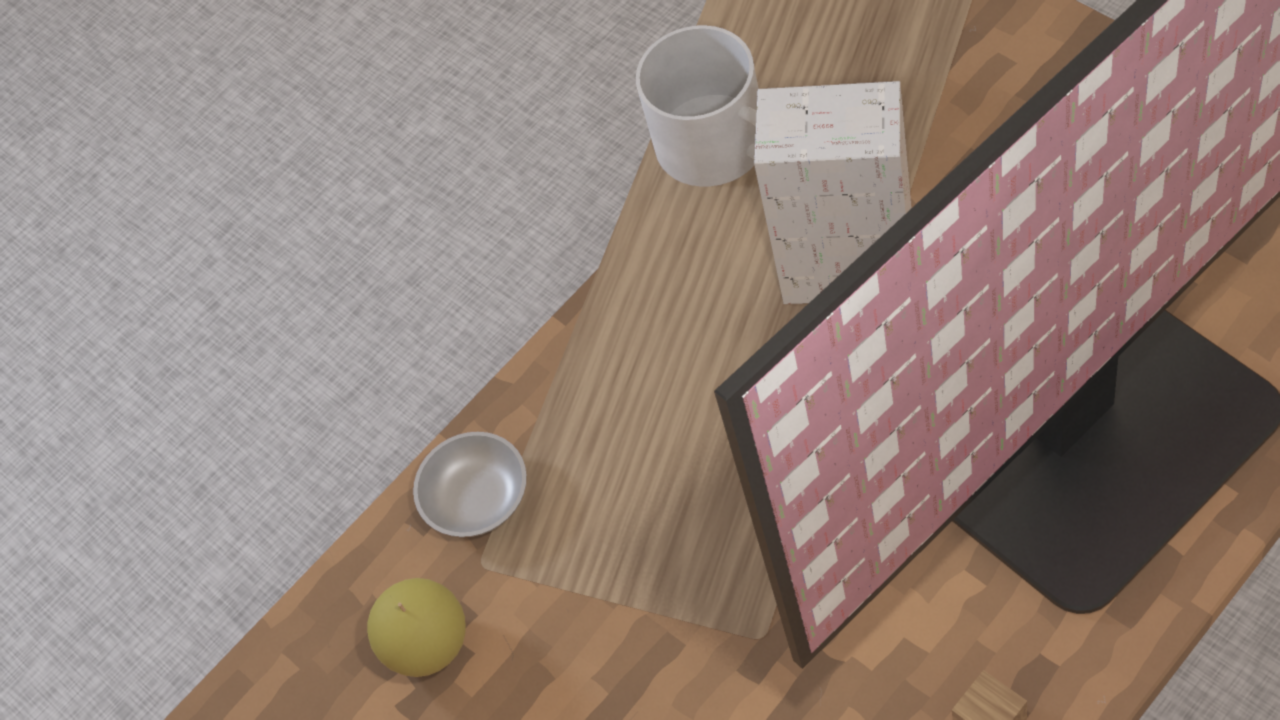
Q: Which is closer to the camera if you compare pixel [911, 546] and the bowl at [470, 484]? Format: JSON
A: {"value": "pixel [911, 546]"}
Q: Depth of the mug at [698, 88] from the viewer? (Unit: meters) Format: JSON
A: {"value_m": 1.46}
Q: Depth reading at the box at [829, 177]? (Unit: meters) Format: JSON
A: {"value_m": 1.22}
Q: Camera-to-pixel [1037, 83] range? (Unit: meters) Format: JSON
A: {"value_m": 1.43}
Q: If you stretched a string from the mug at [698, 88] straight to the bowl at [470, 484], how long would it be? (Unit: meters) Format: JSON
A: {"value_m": 0.37}
